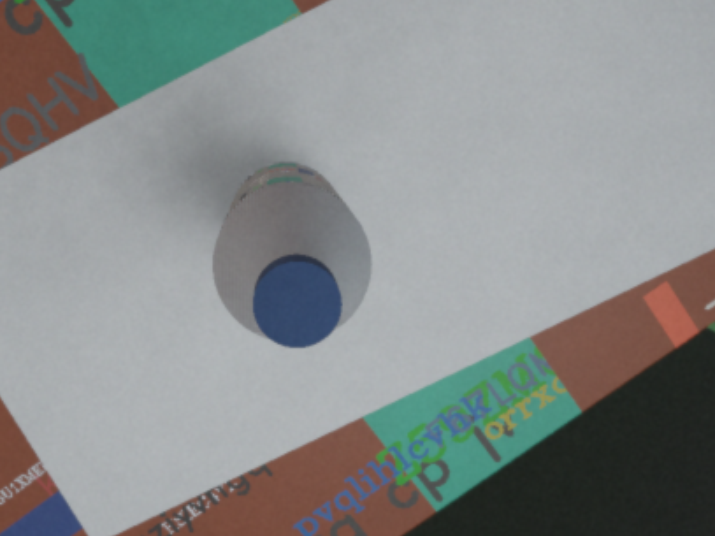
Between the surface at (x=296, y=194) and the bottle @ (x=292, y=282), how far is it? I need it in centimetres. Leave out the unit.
6.3
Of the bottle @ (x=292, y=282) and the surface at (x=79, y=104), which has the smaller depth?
bottle @ (x=292, y=282)
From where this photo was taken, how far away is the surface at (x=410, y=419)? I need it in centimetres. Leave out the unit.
49.4
